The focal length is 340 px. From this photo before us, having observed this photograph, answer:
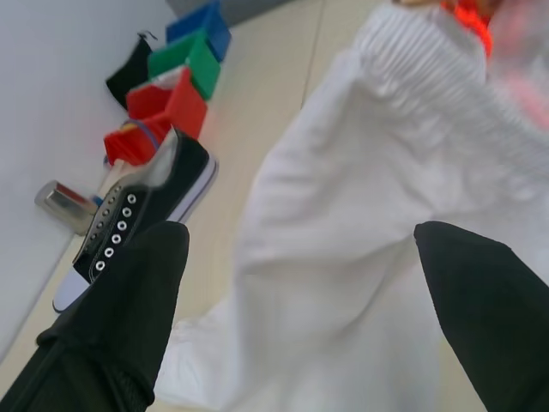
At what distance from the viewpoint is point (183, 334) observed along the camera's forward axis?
30.6cm

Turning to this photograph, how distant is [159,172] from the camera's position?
0.444m

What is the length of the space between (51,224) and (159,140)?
0.701 ft

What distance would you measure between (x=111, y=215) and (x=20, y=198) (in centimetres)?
18.1

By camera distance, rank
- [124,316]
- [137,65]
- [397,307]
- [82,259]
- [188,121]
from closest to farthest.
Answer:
[124,316] < [397,307] < [82,259] < [188,121] < [137,65]

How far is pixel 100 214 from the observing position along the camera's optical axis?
435 mm

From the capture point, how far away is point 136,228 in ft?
1.327

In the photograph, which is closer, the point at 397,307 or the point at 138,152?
the point at 397,307

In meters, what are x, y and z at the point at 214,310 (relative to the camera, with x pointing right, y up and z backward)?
(-0.055, -0.096, -0.313)

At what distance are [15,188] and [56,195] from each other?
0.053 m

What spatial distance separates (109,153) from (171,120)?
15.5 centimetres

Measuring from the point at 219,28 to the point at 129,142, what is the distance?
333 mm

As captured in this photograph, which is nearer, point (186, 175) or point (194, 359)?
point (194, 359)

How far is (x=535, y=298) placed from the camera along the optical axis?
6.1 cm

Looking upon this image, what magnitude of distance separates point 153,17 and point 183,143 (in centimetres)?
53.4

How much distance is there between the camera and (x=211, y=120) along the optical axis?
57.0cm

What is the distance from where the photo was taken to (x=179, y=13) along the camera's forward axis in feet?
2.849

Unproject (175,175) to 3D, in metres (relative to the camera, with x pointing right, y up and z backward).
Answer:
(-0.126, 0.040, -0.435)

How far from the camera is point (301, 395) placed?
227mm

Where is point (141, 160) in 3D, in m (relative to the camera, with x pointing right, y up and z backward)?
(-0.226, 0.079, -0.578)

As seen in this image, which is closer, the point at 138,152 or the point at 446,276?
the point at 446,276

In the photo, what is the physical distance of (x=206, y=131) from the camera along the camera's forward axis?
1.823ft

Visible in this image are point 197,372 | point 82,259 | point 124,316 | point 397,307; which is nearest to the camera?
point 124,316
